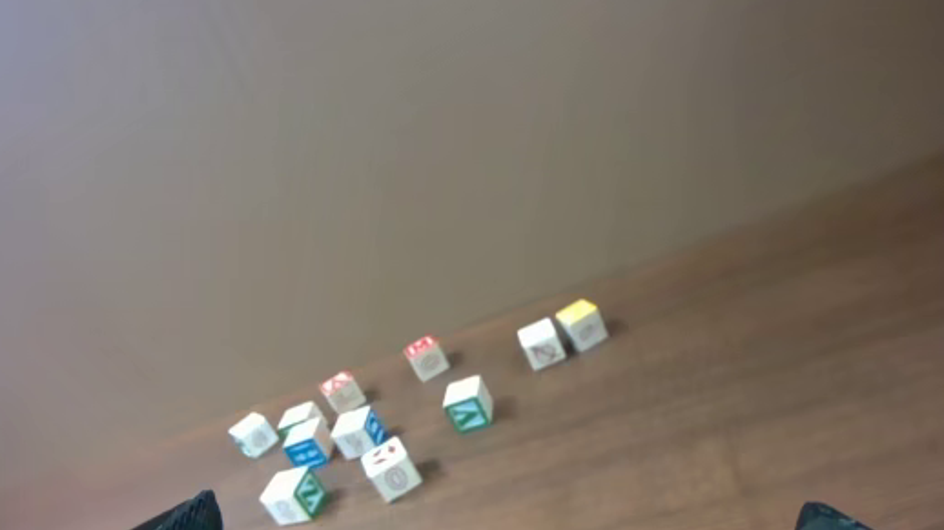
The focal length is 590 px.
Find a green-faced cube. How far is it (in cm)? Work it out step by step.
Position in the image: (465, 397)
Opposite edges: (460, 382), (476, 428)
Size in the image = sqrt((476 - 460)^2 + (428 - 382)^2) = 49 px
Physical size ≈ 3.9 cm
Depth = focal length * physical size / size in the image = 590 * 3.9 / 49 = 47.0 cm
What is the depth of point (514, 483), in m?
0.395
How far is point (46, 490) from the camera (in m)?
0.724
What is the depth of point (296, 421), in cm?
54.2
